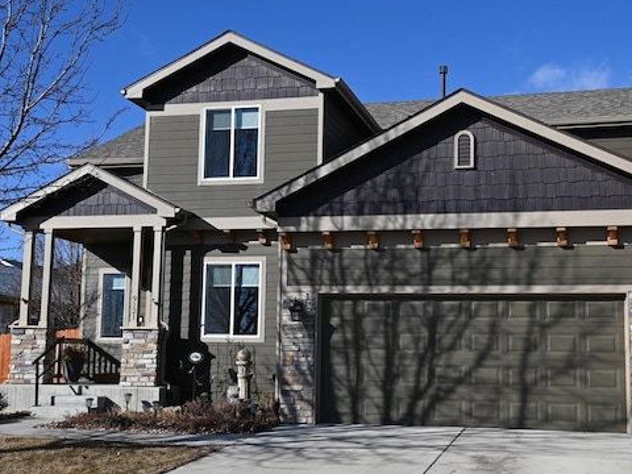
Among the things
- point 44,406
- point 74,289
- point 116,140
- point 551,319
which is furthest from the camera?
point 74,289

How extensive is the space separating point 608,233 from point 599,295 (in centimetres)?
98

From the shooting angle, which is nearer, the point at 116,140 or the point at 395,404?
the point at 395,404

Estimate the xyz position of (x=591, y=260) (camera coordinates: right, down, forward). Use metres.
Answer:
(4.30, 0.36, 12.11)

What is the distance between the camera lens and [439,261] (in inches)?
506

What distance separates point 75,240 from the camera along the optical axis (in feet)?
54.9

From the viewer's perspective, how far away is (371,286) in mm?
13118

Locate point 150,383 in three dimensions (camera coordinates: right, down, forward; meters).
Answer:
(-3.08, 2.74, 14.69)

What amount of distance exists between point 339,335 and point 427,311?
1568 mm

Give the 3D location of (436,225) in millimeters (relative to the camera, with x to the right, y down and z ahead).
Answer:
(1960, -182, 12715)

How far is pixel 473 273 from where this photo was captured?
41.5ft

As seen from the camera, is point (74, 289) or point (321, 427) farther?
point (74, 289)

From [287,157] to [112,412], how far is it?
580 centimetres

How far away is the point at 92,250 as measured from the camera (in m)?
17.2

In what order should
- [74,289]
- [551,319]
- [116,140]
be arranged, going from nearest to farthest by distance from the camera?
[551,319] → [116,140] → [74,289]

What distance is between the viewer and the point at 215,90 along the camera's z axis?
1615cm

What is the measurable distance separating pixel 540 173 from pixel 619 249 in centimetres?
169

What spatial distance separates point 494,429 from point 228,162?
24.2ft

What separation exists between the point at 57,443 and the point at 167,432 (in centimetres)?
176

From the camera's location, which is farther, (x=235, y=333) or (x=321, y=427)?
(x=235, y=333)

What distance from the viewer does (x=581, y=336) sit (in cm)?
1214

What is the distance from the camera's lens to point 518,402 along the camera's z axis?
484 inches

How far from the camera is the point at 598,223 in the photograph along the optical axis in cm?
1196
